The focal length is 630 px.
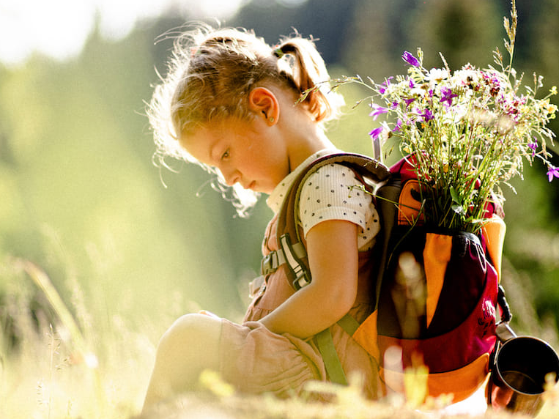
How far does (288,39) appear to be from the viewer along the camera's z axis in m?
2.72

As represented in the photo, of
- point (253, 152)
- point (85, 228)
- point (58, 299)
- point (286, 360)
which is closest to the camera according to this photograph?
point (58, 299)

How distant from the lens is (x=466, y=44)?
21.3 m

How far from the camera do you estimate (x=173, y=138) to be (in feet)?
9.13

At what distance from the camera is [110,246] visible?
2932 mm

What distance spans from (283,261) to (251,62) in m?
0.85

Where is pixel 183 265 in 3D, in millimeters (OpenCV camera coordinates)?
(-3371, 1963, 21814)

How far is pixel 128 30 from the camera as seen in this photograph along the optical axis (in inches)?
1034

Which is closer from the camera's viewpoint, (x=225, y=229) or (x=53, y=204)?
(x=53, y=204)

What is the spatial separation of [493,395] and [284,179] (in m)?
1.04

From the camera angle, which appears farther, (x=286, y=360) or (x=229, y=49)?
(x=229, y=49)

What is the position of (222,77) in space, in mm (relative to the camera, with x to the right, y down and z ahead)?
(-228, -524, 2491)

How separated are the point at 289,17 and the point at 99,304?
46.2 metres

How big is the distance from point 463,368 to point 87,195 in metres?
20.3

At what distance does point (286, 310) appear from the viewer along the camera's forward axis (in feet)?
6.58

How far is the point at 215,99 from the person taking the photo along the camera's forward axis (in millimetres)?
2444

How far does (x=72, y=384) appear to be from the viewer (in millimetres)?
3376

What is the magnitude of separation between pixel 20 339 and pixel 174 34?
7.00 ft

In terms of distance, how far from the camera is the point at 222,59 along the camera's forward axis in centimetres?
254

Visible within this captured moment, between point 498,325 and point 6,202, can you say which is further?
point 6,202

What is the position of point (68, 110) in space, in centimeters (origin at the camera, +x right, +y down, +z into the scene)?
(-778, -366, 2280)

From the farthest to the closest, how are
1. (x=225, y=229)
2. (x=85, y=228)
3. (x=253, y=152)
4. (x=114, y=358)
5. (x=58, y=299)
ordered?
1. (x=225, y=229)
2. (x=85, y=228)
3. (x=114, y=358)
4. (x=253, y=152)
5. (x=58, y=299)

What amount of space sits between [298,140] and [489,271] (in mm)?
850
